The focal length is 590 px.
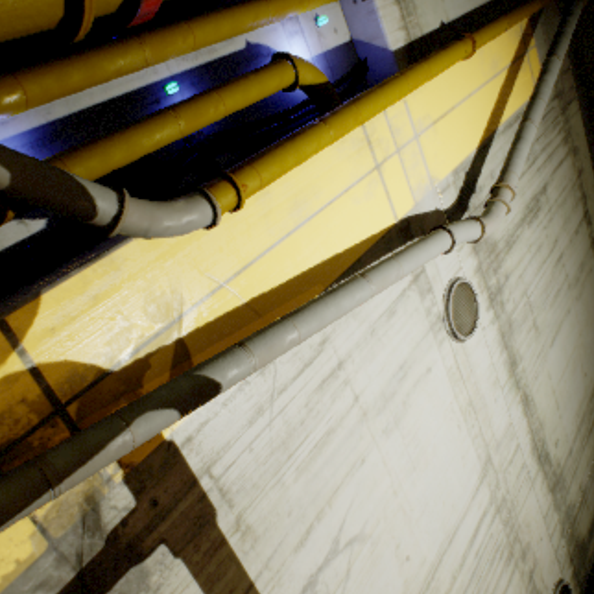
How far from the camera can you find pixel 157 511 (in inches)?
164

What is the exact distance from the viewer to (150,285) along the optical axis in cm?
421

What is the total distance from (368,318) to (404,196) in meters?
1.57

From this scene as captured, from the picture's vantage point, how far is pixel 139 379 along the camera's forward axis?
4111 millimetres

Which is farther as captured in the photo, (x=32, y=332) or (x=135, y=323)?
(x=135, y=323)

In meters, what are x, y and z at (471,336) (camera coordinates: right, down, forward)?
(2.24, 0.51, 7.46)

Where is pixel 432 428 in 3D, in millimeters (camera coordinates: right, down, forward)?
(1600, 1545, 6838)

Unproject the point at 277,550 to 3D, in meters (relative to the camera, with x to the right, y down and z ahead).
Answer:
(-0.15, 2.14, 4.97)

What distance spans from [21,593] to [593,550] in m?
10.6

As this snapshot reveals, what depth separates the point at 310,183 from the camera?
549 cm

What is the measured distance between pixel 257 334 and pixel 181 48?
2.28 metres

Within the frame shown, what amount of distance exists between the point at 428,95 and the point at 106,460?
5.71 metres

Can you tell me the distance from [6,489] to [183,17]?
3.97 meters

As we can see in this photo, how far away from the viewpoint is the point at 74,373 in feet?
12.4

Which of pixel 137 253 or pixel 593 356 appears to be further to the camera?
pixel 593 356

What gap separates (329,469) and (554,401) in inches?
227

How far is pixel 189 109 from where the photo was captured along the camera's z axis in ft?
15.0

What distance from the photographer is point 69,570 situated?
370 centimetres

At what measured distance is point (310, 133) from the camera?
4.94m

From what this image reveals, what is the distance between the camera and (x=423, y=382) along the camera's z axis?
6.74 m

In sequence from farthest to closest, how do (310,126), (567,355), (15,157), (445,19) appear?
(567,355)
(445,19)
(310,126)
(15,157)

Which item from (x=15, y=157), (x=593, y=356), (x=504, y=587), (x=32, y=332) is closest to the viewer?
(x=15, y=157)

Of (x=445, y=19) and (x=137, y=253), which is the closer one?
(x=137, y=253)
